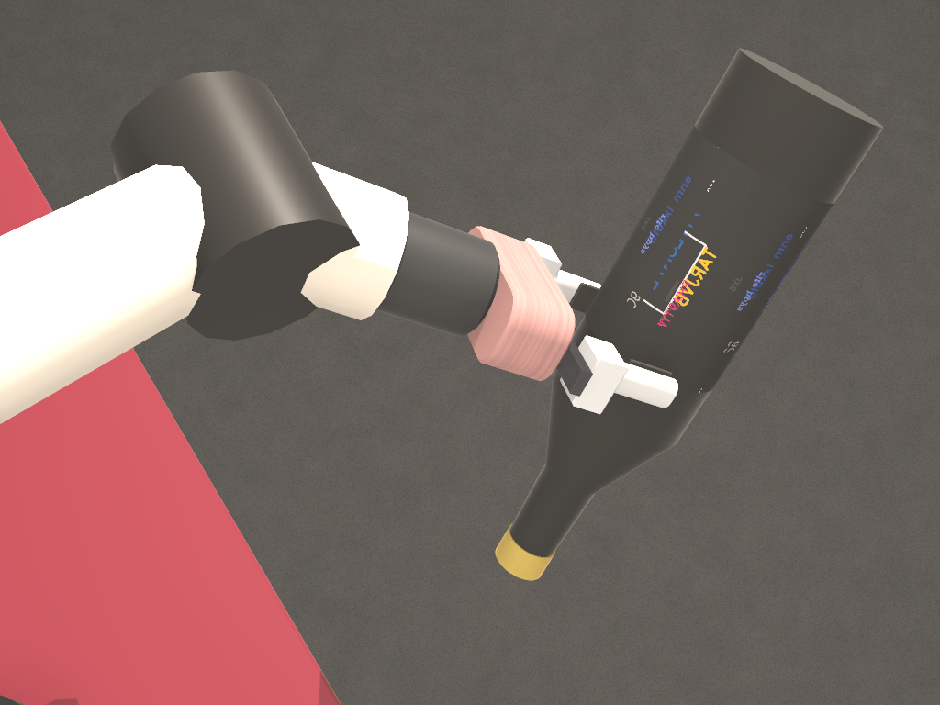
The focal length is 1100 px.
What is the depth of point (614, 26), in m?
2.108
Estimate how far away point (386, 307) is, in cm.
50.2
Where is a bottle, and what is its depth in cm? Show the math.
Pixel: (695, 280)
Opposite edges: (598, 291), (727, 366)
Span in pixels = √((727 − 598)² + (366 − 291)²) = 149 px
Physical span ≈ 7.4 cm
Distance from the camera = focal length × physical span / span in pixels = 1100 × 7.4 / 149 = 54.6 cm
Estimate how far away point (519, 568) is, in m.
0.614
